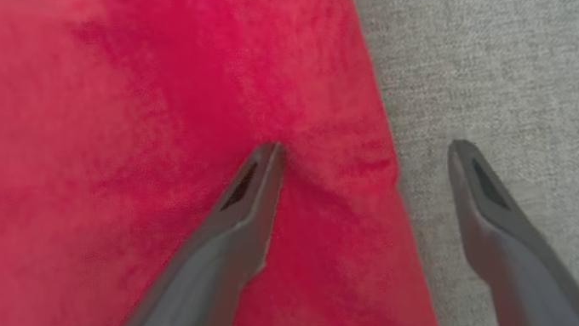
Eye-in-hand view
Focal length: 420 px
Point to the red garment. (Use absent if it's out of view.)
90,101
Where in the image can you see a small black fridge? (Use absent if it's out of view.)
absent
